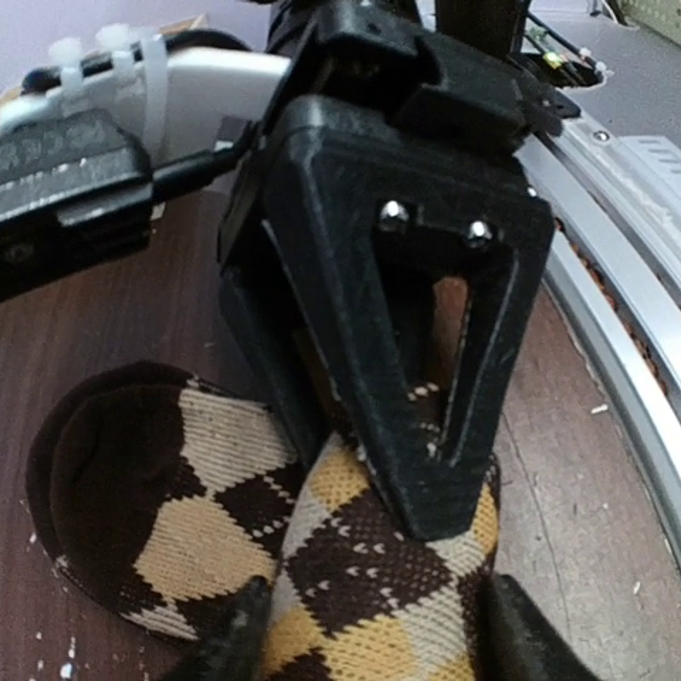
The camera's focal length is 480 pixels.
**vertical distance from gripper axis to the roll near column 375, row 569 (tool frame)?**
1.9 centimeters up.

**What distance separates the roll near column 375, row 569 from the camera?
a) 3.9 centimeters
b) 1.9 centimeters
c) 7.9 centimeters**
c) 7.9 centimeters

